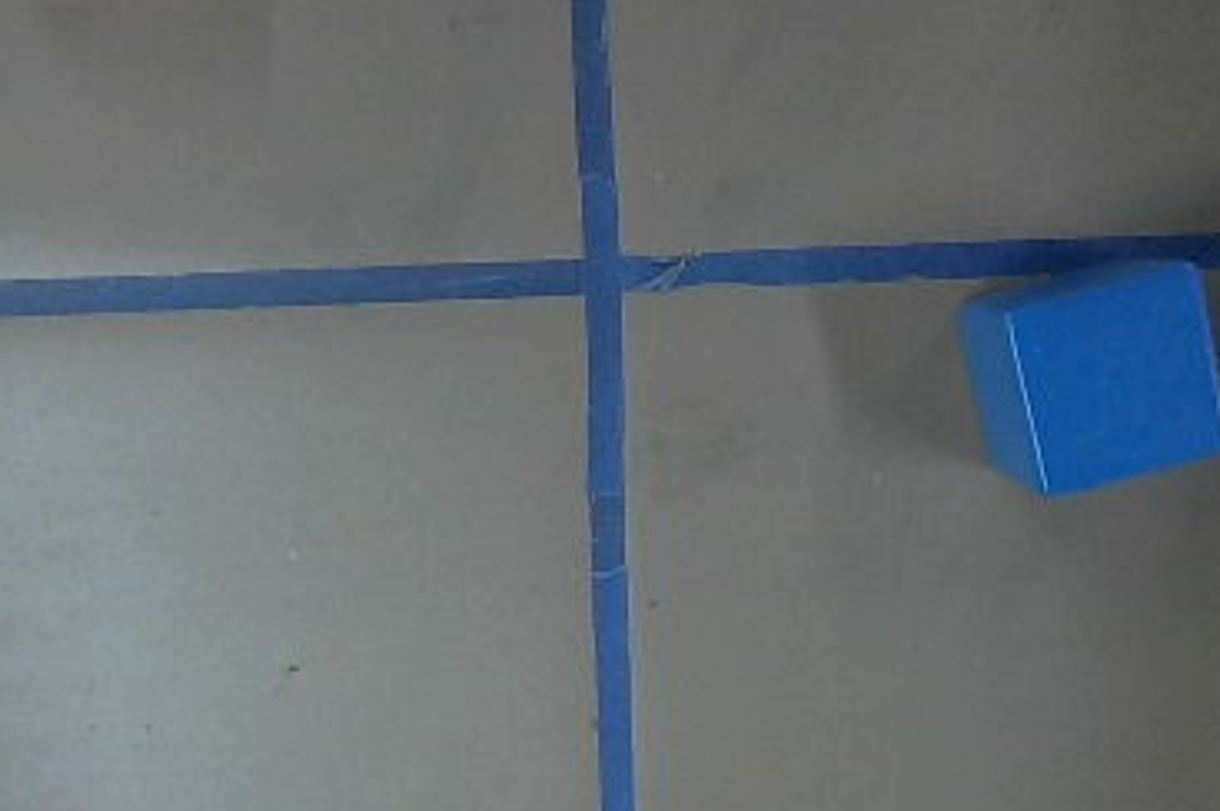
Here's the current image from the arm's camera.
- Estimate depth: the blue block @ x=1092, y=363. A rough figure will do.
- roughly 15 inches
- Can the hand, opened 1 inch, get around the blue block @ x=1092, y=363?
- no
